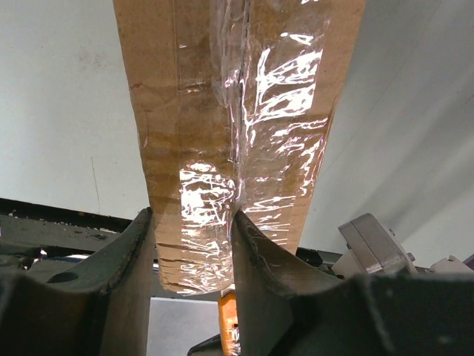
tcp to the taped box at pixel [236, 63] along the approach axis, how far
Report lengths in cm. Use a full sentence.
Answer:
Depth-wise, along the approach, the taped box lies in front of the fingers by 1.1 centimetres.
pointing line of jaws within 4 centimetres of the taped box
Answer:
no
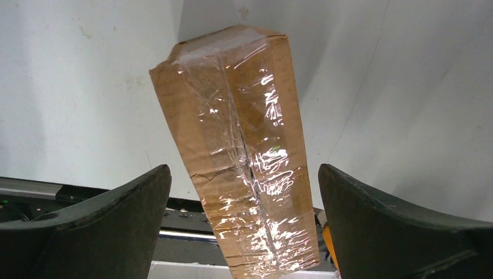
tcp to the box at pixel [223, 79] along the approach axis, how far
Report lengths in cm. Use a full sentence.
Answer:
Depth-wise, along the approach, the box lies in front of the fingers by 2.6 centimetres.
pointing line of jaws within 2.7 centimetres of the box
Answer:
no
